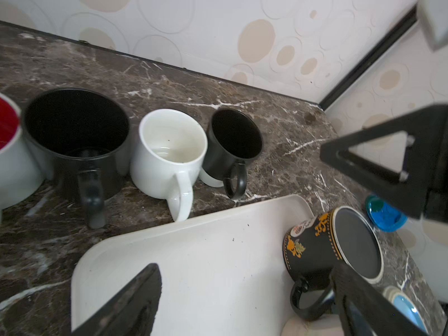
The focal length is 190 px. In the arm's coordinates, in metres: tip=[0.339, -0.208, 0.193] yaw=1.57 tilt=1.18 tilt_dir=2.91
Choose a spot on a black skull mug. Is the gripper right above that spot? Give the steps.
Black skull mug: at (331, 247)
Where the gripper would land: (171, 303)
Gap right in the image ~ 0.174 m
Gap up in the image ~ 0.056 m
Image right, in the arm's axes = (cos(yaw), sin(yaw)) = (cos(1.57), sin(1.57)) = (0.001, 1.000)
Image up, in the arm's axes = (-sin(yaw), cos(yaw)) = (-1.000, 0.001)
Move = gap right * image right + gap up * image up = 0.174 * (0.001, 1.000) + 0.056 * (-1.000, 0.001) = (-0.056, 0.174) m
Target = tip + move = (0.339, -0.208) + (-0.056, 0.174) = (0.283, -0.034) m
Distance to move = sqrt((-0.056)**2 + 0.174**2) = 0.183 m
Lined up (within 0.02 m)? 0.183 >= 0.02, so no
